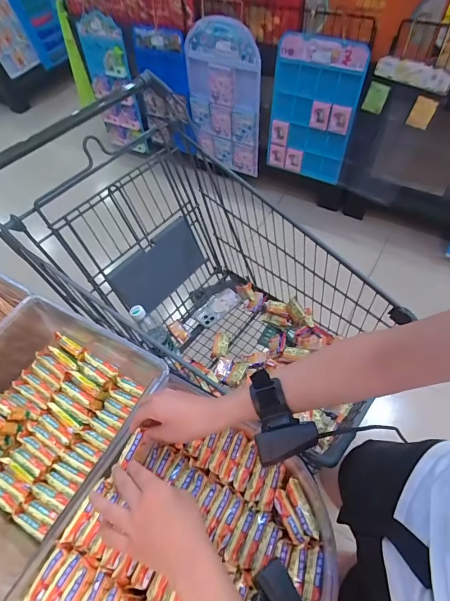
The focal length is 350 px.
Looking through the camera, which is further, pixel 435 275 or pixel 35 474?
pixel 435 275

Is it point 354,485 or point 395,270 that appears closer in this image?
point 354,485

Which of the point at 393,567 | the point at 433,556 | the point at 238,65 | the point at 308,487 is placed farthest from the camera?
the point at 238,65

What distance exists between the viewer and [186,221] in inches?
37.57

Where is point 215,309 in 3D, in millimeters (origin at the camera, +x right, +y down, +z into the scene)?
(-28, 28, 1065)

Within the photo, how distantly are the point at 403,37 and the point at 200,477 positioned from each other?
1.41m

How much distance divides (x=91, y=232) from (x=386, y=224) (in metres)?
1.43

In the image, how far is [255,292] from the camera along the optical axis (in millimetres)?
1039

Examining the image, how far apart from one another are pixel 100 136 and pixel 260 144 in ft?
3.67

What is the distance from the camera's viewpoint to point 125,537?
1.182ft

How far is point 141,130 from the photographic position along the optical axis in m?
2.02

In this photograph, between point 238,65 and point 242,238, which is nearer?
point 242,238

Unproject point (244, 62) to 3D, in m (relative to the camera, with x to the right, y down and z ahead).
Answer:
(0.082, -1.010, 1.501)

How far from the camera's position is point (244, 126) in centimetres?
168.0

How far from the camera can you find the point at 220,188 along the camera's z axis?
0.90 meters

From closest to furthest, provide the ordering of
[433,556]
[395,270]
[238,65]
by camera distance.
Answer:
1. [433,556]
2. [238,65]
3. [395,270]

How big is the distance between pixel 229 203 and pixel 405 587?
79.3 centimetres

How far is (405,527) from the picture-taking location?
0.36 m

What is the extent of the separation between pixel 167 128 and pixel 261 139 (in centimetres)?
100.3

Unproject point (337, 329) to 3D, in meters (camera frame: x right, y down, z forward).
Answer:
(0.291, 0.076, 0.916)

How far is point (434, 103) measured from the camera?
1.28m

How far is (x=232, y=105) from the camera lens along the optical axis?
1.67m

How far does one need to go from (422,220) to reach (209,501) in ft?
5.29
